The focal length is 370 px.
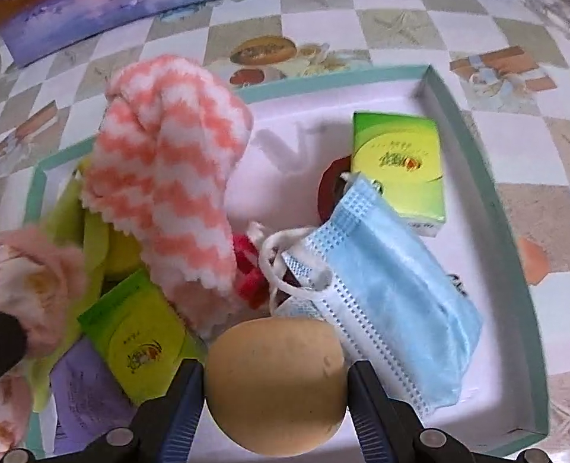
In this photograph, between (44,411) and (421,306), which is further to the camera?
(44,411)

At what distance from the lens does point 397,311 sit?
0.127m

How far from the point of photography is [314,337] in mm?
111

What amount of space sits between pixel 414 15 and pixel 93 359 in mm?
356

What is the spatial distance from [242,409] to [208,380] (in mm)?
15

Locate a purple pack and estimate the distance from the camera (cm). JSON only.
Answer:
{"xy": [85, 400], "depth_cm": 14.6}

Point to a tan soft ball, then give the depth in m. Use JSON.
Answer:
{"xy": [276, 385], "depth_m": 0.102}

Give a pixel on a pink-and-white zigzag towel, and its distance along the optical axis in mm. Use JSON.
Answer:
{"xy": [171, 187], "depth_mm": 141}

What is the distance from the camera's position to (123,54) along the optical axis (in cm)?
30.3

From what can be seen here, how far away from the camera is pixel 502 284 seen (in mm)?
173

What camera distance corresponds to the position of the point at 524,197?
0.658 feet

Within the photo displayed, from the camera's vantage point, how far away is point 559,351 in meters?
0.163

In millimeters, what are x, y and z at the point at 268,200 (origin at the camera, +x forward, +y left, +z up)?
(217, 10, 19)

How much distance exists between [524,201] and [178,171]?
0.207 m

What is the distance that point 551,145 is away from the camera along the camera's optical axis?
8.35 inches

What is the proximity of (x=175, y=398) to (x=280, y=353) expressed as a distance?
0.034 meters

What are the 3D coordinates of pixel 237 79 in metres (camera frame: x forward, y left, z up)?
(0.263, 0.035, 0.119)

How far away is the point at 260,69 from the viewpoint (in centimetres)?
26.4

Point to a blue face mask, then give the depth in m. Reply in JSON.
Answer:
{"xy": [390, 287], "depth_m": 0.130}

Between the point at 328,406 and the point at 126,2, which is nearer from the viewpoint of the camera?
the point at 328,406

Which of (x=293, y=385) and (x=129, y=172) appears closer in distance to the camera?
(x=293, y=385)
